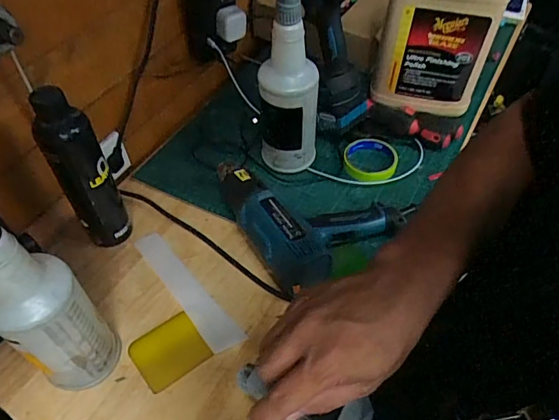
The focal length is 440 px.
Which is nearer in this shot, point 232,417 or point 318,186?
point 232,417

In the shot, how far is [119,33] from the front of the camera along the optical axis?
691 mm

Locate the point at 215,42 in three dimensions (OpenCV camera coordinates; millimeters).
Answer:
(-107, -278, 809)

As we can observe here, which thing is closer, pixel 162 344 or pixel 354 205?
pixel 162 344

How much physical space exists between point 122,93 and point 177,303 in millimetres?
360

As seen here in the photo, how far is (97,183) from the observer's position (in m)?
0.550

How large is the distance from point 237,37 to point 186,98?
5.41 inches

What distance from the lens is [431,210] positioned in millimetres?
355

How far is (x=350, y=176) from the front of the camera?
27.82 inches

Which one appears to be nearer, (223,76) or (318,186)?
(318,186)

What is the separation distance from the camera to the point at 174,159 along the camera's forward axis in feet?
2.416

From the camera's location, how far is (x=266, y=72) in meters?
0.612

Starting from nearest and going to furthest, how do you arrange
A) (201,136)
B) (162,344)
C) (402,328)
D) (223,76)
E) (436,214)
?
(402,328) < (436,214) < (162,344) < (201,136) < (223,76)

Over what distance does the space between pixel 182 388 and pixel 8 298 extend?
0.210 metres

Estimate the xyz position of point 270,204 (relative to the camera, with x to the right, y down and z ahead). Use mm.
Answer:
(-11, -4, 585)

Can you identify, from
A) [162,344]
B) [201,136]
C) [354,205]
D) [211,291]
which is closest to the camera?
[162,344]

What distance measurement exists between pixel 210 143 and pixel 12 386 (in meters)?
0.456

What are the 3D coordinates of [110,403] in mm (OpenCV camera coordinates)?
(-192, 220, 483)

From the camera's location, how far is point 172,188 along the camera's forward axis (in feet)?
2.297

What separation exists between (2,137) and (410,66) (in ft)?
1.971

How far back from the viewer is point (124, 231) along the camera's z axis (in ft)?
2.040

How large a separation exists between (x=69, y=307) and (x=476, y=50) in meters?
0.674

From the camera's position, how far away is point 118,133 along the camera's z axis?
72.9cm
